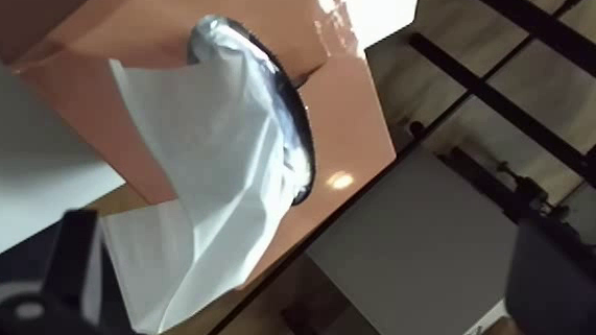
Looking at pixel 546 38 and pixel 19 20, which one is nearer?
pixel 19 20

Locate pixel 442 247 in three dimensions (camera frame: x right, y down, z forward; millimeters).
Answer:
(426, 244, 2445)

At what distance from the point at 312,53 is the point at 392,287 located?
2192 millimetres

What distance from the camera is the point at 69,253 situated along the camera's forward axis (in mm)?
131

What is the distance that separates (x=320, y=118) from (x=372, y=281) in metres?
2.166

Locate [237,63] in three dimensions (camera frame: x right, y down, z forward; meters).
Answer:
(-0.021, -0.035, 0.259)

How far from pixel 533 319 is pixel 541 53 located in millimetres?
2695

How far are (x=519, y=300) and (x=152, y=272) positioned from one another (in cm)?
14.2

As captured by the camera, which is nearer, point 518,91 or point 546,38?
point 546,38

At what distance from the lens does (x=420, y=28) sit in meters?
2.166

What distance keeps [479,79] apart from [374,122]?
1784 millimetres

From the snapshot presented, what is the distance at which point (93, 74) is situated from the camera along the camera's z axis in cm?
24.9

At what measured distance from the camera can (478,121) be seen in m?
2.737

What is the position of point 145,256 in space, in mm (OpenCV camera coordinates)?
(-55, 32, 274)

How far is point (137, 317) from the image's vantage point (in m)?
0.279

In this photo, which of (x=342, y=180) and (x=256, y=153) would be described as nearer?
(x=256, y=153)

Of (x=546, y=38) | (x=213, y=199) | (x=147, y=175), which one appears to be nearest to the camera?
(x=213, y=199)

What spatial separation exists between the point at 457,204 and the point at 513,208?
0.516 feet

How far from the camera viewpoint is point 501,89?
2.713 meters

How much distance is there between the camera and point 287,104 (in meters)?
0.336

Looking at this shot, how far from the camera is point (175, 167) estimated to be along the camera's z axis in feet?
0.726

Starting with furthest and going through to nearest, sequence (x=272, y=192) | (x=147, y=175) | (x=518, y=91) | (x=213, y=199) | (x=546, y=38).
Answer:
(x=518, y=91) → (x=546, y=38) → (x=147, y=175) → (x=272, y=192) → (x=213, y=199)

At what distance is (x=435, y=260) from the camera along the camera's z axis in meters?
2.440
